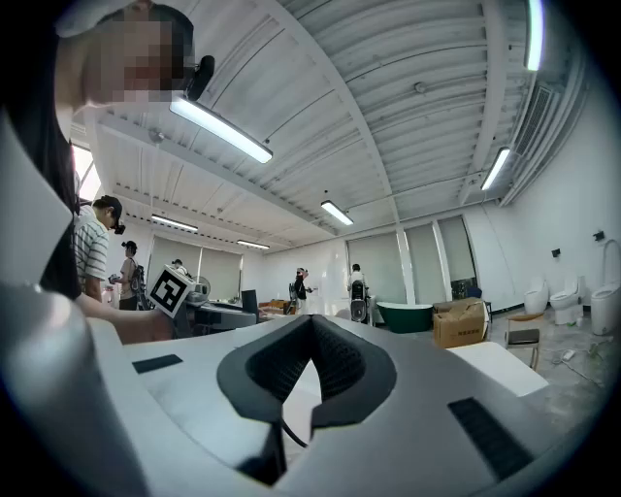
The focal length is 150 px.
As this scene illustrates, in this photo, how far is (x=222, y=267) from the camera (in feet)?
18.105

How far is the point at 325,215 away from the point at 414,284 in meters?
2.994

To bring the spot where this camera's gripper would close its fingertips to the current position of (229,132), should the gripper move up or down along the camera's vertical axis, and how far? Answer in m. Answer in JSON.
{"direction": "up", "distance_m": 1.153}

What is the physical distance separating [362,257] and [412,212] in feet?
6.466

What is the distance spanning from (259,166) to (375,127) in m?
1.723

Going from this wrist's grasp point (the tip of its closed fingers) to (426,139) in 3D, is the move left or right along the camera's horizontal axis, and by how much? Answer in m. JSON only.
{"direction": "right", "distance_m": 1.615}

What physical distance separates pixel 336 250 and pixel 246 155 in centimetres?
378.5

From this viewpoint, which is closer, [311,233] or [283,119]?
[283,119]

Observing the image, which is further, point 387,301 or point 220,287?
point 220,287

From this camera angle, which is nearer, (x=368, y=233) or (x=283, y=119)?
(x=283, y=119)

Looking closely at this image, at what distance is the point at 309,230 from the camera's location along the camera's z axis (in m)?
4.758

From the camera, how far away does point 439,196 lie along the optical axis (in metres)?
2.731

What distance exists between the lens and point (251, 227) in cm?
442.3

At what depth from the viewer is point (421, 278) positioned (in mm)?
3272

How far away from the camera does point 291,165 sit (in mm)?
2097

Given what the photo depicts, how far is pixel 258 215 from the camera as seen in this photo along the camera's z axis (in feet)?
11.951

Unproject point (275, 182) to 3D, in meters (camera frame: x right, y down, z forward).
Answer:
(-0.635, -1.110, 2.460)

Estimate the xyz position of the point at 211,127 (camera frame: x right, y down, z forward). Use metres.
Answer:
(-0.962, -1.126, 1.026)

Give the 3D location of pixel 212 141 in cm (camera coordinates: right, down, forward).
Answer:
(-130.2, -137.2, 149.9)

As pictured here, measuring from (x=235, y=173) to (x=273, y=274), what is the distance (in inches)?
187.93

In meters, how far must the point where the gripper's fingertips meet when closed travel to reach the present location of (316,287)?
4.961

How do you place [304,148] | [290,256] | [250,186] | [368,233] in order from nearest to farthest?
[304,148], [250,186], [368,233], [290,256]

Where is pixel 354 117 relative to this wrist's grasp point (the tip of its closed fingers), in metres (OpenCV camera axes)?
(0.475, -1.399, 1.136)

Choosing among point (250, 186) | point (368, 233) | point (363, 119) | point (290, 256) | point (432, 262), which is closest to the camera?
point (363, 119)

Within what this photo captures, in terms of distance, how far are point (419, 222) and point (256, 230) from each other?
16.275ft

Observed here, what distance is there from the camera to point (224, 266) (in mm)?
5591

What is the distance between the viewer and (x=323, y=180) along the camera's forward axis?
2454 millimetres
